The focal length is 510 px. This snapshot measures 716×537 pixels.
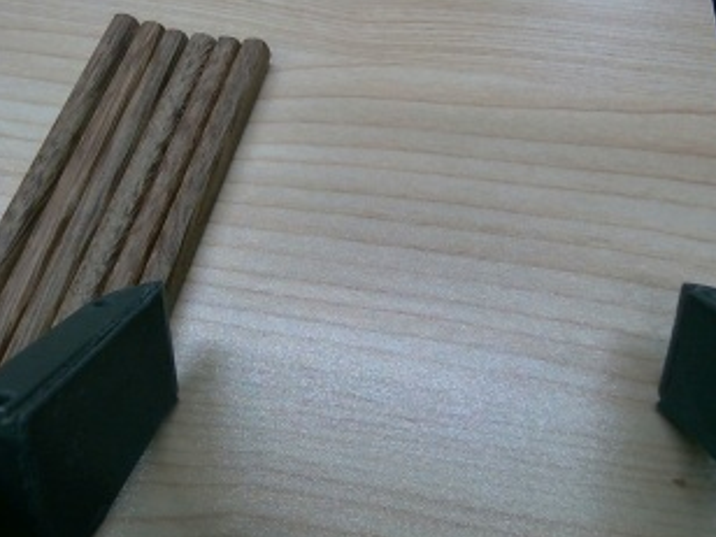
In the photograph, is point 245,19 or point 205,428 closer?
point 205,428

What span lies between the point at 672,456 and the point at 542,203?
57mm

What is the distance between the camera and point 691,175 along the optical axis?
4.61 inches

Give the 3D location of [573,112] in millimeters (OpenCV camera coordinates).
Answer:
(55, -40, 127)

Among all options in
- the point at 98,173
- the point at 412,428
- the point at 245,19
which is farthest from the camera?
the point at 245,19

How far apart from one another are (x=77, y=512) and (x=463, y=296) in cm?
7.5

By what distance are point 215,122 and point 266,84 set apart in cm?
2.2

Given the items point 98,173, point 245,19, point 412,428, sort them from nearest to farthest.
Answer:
point 412,428
point 98,173
point 245,19

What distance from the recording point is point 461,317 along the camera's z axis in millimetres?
103

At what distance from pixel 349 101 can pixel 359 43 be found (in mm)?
22

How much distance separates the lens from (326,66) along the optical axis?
136 mm

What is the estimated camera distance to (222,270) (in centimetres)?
10.9

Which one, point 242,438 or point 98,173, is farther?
point 98,173

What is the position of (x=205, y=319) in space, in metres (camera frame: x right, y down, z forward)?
(-0.031, 0.011, 0.105)

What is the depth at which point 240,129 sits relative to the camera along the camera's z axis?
0.407 ft

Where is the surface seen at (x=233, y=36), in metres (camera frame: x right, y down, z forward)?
(-0.035, -0.065, 0.142)

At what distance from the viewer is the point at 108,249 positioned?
0.344 feet

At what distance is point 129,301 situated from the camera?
0.08 metres

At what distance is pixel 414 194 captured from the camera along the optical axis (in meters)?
0.12

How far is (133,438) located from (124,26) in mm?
113

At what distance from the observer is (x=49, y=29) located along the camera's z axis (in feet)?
0.48

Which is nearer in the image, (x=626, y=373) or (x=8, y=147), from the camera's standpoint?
(x=626, y=373)
